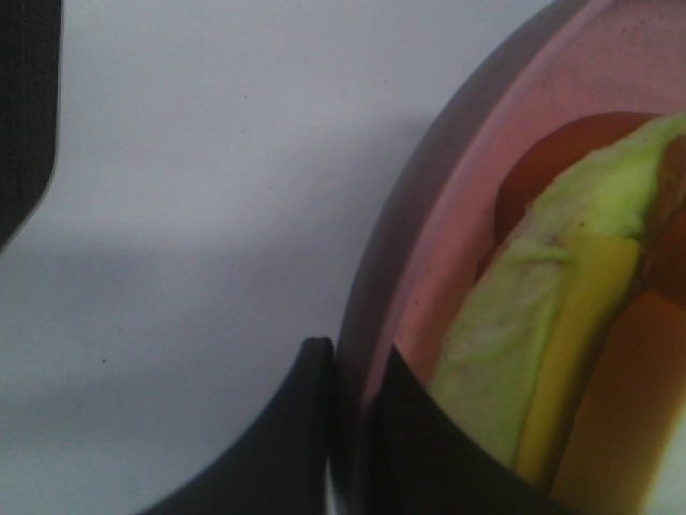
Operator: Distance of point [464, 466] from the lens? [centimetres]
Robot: 7.0 centimetres, roughly.
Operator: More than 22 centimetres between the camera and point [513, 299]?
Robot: No
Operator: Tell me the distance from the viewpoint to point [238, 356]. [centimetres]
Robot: The camera is 26.3 centimetres from point [238, 356].
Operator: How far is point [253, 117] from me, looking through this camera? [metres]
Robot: Roughly 0.243 metres from the viewpoint.
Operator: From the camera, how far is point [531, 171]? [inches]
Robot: 4.8 inches.
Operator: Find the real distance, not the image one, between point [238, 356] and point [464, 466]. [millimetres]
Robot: Estimated: 206 millimetres.
